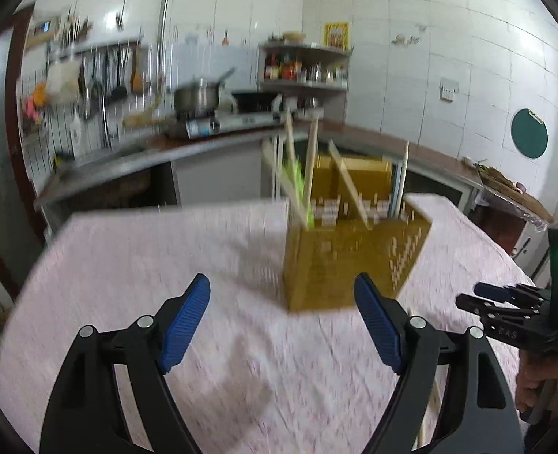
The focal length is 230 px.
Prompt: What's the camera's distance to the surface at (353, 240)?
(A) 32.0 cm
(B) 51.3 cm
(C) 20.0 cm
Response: C

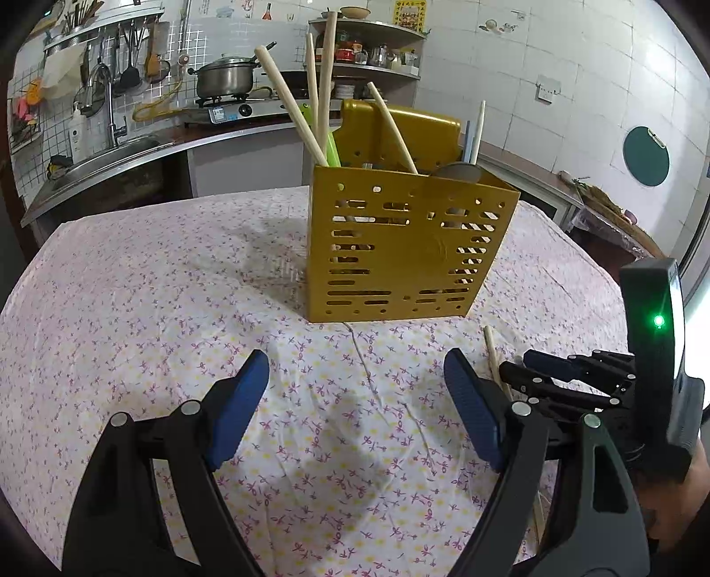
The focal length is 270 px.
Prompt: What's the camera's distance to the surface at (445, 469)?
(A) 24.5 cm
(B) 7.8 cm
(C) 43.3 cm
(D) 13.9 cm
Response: D

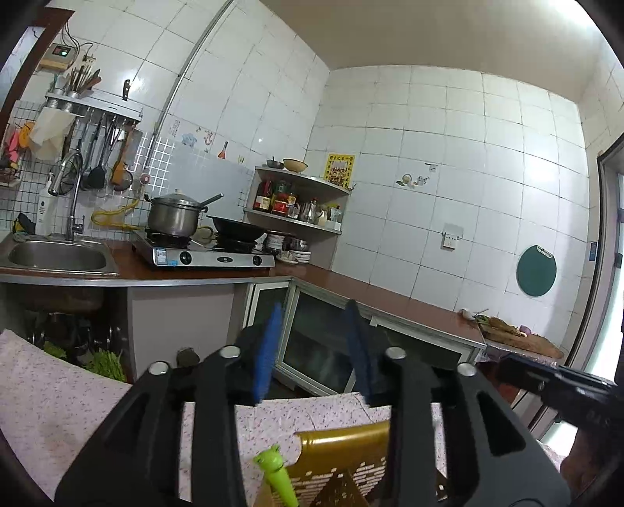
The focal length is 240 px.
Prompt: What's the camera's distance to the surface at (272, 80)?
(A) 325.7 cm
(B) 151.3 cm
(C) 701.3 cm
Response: B

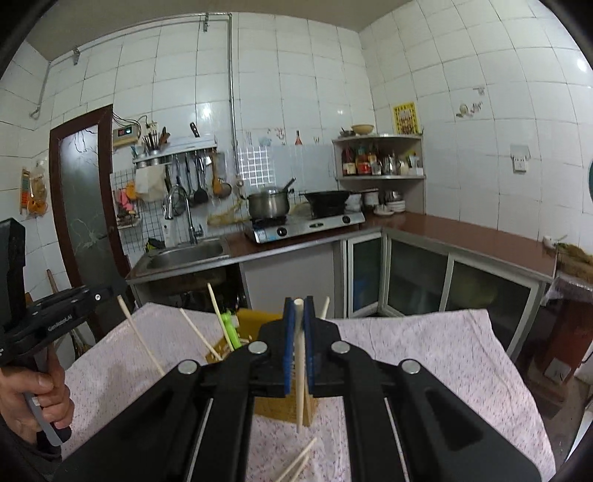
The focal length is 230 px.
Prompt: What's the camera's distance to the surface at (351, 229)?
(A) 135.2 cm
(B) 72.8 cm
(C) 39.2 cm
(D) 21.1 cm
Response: A

